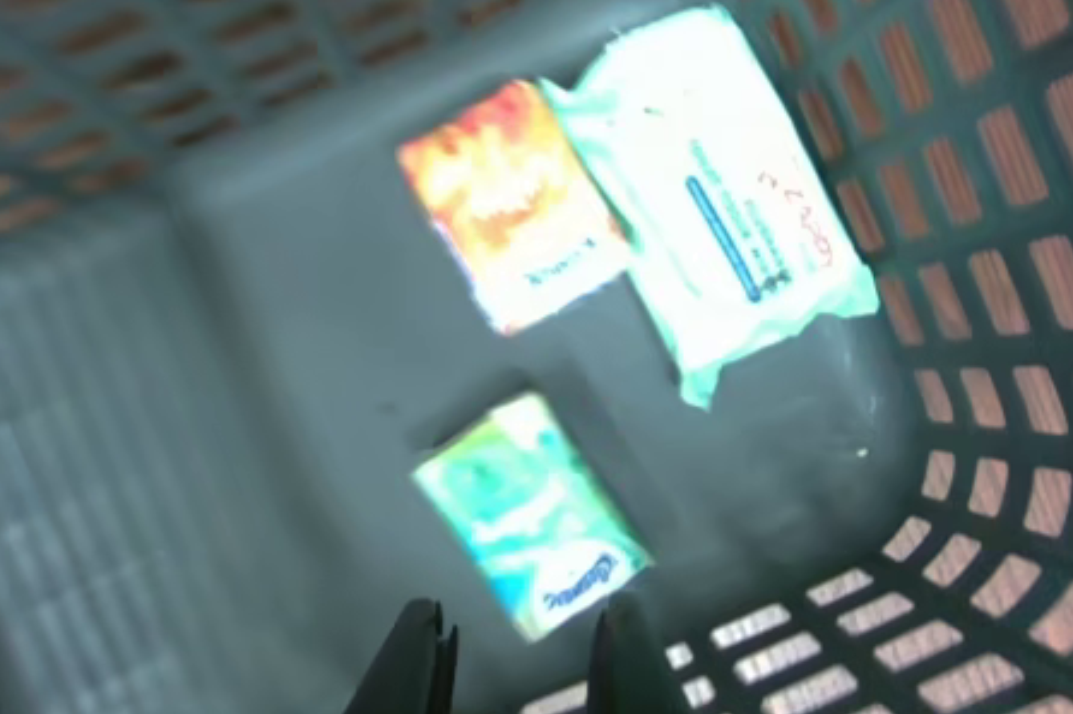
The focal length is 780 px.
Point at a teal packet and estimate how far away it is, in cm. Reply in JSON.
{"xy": [511, 486], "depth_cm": 27.0}
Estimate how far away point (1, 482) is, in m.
0.299
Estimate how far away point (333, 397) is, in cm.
29.6
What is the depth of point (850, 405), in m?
0.288
